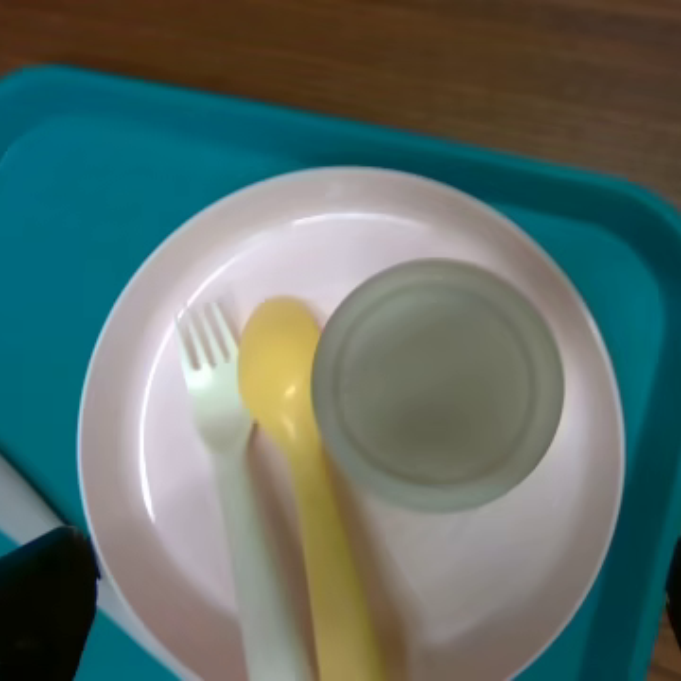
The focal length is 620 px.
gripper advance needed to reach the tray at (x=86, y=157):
185 mm
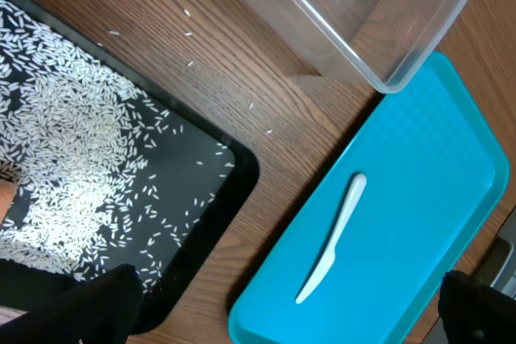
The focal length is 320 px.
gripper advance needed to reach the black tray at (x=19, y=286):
101 mm
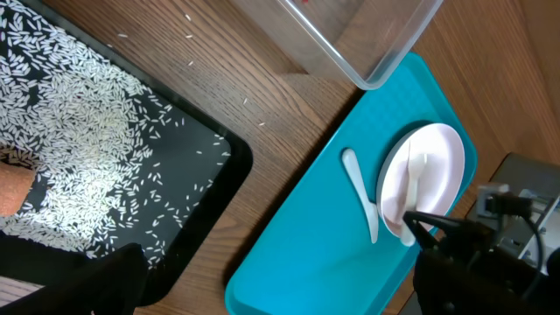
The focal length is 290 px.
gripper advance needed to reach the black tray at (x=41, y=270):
96 mm
